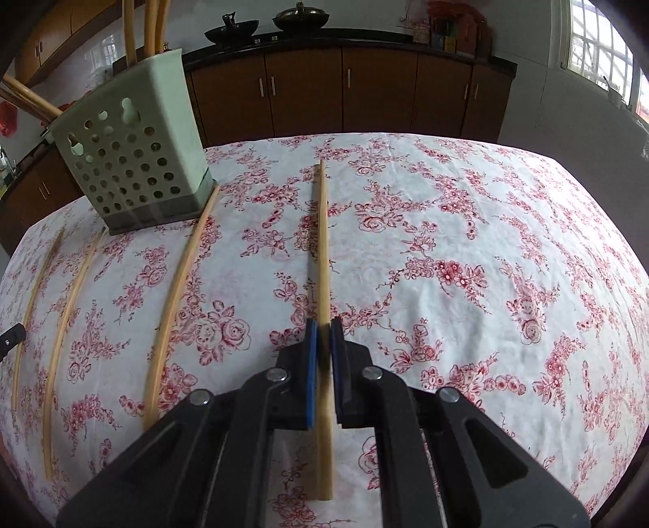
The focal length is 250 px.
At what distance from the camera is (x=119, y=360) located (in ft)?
0.372

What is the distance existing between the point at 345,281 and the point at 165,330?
11.6 cm

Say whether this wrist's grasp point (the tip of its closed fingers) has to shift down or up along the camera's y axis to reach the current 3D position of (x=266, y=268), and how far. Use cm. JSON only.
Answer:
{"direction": "up", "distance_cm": 3.5}

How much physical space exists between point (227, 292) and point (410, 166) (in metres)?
0.217

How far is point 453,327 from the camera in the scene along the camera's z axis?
0.128 meters

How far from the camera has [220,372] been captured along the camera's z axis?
0.379 ft

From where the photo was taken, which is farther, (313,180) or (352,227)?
(313,180)

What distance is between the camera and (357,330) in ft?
0.429

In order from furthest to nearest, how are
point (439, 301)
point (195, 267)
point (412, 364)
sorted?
point (195, 267) → point (439, 301) → point (412, 364)

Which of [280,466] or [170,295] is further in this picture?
[170,295]

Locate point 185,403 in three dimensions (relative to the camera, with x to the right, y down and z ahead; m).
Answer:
(-0.043, 0.043, 0.061)

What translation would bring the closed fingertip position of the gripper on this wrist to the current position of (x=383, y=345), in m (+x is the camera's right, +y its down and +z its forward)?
(0.030, 0.006, -0.004)

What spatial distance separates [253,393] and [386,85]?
143.7 cm

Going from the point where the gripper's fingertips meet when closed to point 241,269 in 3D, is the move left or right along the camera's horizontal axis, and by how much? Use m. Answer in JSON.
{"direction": "left", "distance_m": 0.055}

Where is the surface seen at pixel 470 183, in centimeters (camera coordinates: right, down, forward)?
(16.0, -8.9, 22.7)

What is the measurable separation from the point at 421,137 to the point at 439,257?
23.0 cm

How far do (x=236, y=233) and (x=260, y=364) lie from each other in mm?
103

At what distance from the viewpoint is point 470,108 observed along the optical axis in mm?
1132

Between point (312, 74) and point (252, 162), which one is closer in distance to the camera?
point (252, 162)

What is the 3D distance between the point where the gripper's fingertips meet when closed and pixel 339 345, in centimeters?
3.3

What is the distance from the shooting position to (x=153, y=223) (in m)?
0.193

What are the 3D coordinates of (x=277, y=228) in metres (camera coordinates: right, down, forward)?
(-0.034, -0.028, 0.183)

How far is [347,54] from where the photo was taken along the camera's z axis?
898mm

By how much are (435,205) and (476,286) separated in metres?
0.086

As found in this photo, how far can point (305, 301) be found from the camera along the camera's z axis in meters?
0.143

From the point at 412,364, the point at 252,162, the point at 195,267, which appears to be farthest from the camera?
the point at 252,162

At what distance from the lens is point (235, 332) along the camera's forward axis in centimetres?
13.1
